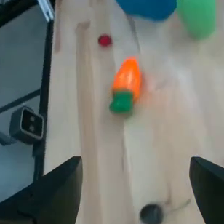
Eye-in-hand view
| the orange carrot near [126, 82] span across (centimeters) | 4.2 |
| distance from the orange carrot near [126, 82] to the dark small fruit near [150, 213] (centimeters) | 16.7 |
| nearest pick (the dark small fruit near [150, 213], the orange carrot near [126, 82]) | dark small fruit |
